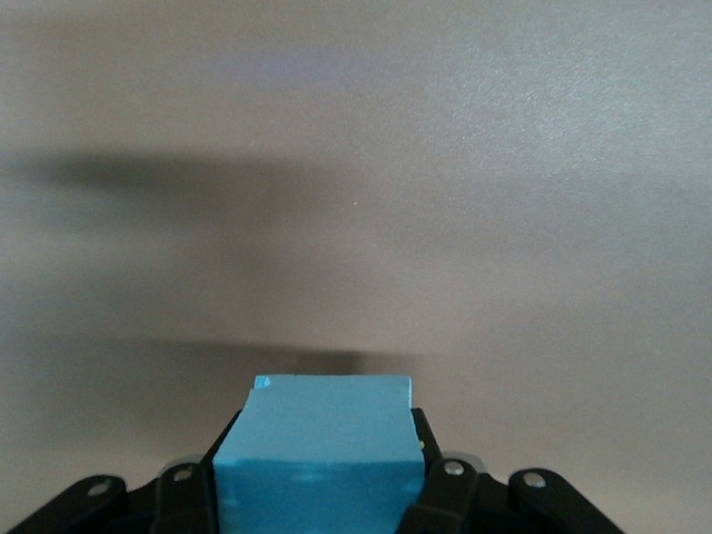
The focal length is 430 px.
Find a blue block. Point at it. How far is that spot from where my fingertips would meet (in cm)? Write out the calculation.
Where the fingertips would meet: pixel (330, 425), depth ~ 16.4 cm
Blue block: pixel (319, 456), depth ~ 11.8 cm
Ahead = object depth - fingertip depth = 11.8 - 16.4 = -4.6 cm
Right of the fingertips ~ 0.0 cm
Down from the fingertips ~ -0.8 cm
Distance = sqrt(ahead**2 + right**2 + down**2) = sqrt((-4.6)**2 + 0.0**2 + (-0.8)**2) = 4.7 cm
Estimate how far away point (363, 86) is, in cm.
16.9
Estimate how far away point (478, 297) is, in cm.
19.1
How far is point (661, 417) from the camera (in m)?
0.206
